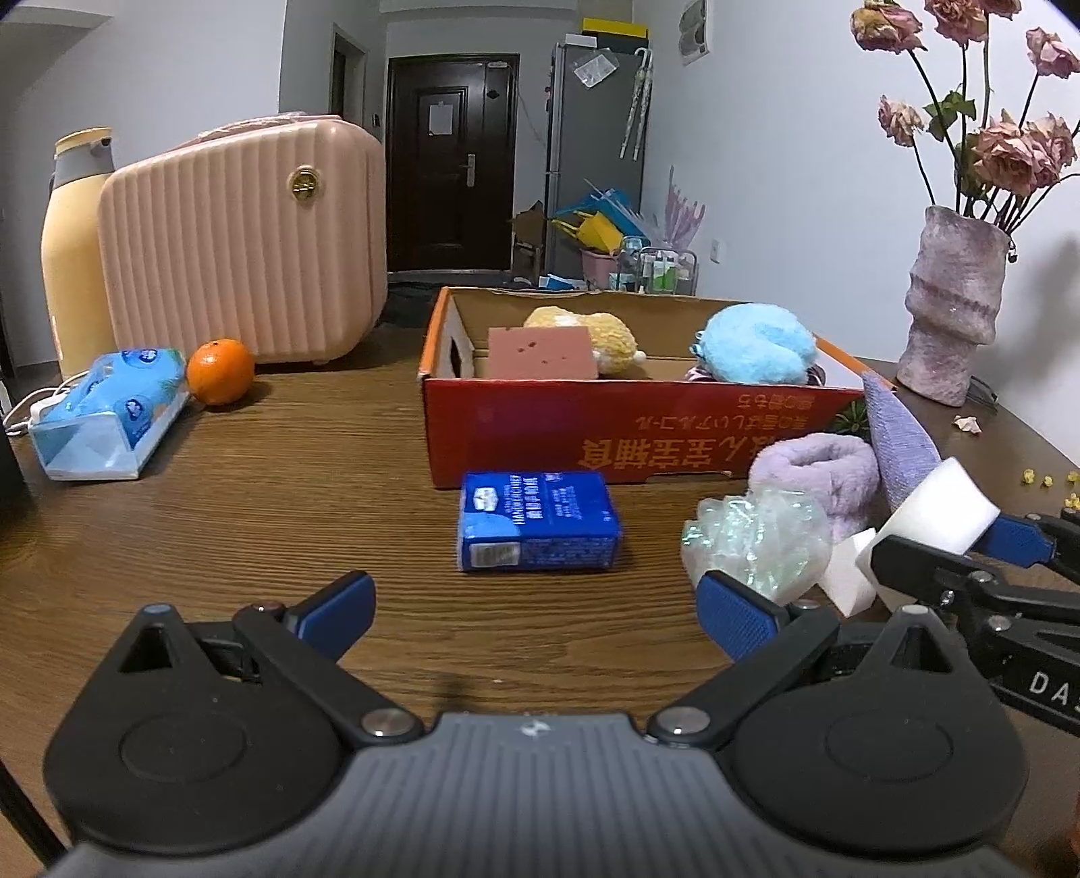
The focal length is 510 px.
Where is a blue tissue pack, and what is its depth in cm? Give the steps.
Pixel: (519, 519)
Endpoints: (459, 522), (618, 520)
Span in the image = √((618 − 459)² + (522 − 520)²) = 159 px
True span ≈ 7.4 cm
Distance from the camera = focal length × true span / span in the image = 510 × 7.4 / 159 = 23.7 cm
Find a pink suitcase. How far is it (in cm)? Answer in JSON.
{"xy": [249, 233], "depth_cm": 36.5}
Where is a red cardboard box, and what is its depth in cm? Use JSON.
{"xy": [639, 425], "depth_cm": 28.2}
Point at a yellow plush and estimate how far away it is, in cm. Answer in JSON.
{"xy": [616, 352], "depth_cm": 42.7}
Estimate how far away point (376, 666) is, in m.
0.186
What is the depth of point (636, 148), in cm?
252.8
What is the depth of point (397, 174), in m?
4.010
